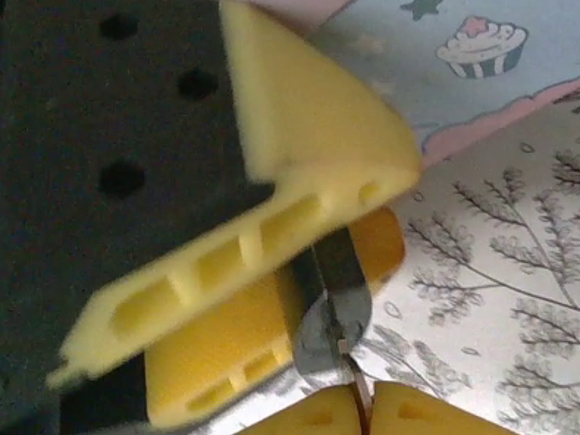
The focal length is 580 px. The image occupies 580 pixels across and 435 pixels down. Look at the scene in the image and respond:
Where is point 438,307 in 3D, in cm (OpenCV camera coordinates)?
(4.4, 2.7, 16.9)

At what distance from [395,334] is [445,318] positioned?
1.8 cm

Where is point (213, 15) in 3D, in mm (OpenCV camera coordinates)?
(-11, -30, 86)

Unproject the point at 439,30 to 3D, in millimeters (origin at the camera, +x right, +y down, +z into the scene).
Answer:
(26, -32, 95)

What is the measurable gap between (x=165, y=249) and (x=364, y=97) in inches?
1.74

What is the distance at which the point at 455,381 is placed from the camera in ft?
0.527

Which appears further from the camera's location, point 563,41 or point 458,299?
point 458,299

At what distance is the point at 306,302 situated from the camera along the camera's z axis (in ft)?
0.345

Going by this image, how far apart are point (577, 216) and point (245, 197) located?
109 millimetres

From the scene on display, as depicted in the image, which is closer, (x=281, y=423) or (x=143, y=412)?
(x=281, y=423)

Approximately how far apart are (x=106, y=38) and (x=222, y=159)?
0.090ft

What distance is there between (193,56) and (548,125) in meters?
0.114

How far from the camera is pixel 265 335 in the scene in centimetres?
11.5

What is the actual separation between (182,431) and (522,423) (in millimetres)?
86

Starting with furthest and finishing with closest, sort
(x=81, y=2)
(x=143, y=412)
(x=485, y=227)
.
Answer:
(x=485, y=227)
(x=143, y=412)
(x=81, y=2)

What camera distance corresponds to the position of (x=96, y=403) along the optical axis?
11.4 cm

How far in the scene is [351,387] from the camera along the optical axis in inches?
3.49

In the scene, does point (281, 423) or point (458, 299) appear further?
point (458, 299)

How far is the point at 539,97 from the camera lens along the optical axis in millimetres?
107

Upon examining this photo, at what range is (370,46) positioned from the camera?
99 millimetres

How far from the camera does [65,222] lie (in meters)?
0.068

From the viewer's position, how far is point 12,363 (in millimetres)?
72

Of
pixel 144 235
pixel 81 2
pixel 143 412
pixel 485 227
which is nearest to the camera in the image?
pixel 144 235
